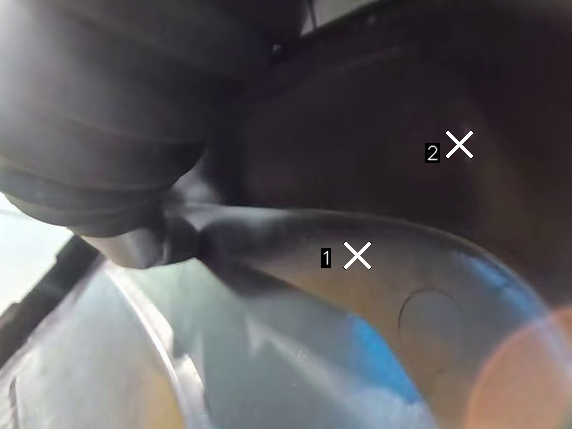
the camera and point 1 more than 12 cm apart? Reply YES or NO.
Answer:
NO
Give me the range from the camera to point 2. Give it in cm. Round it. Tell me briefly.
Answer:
Point 2 sits 7 cm from the camera.
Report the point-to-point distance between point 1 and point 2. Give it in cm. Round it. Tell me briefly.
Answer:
Going straight from point 1 to point 2 covers 3 cm.
